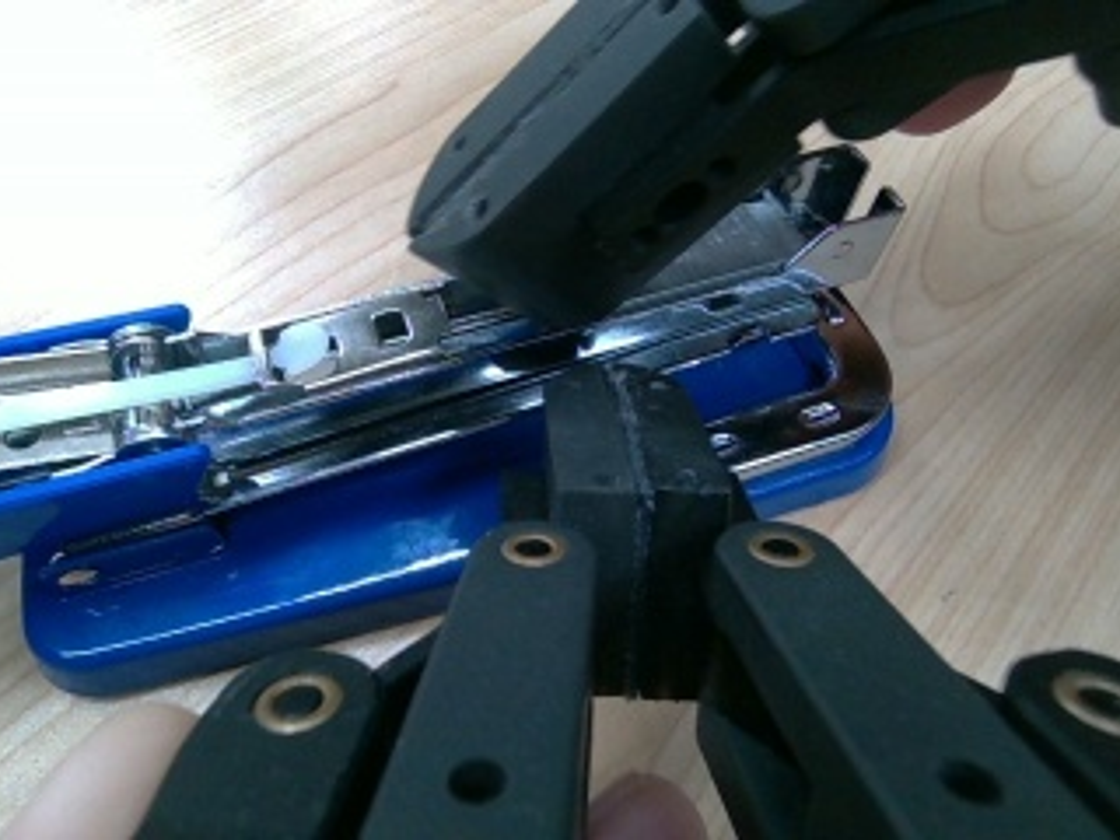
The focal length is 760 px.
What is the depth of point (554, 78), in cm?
8.1
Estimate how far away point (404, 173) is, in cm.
16.7
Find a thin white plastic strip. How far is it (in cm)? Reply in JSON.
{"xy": [8, 411], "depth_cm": 9.0}
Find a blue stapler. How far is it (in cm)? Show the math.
Location: (236, 484)
Endpoints: (324, 312), (392, 620)
Size in the image = √((392 − 324)² + (620 − 312)²) = 315 px
Physical size ≈ 4.3 cm
Depth = focal length × physical size / size in the image = 760 × 4.3 / 315 = 10.4 cm
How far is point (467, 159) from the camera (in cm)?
8.7
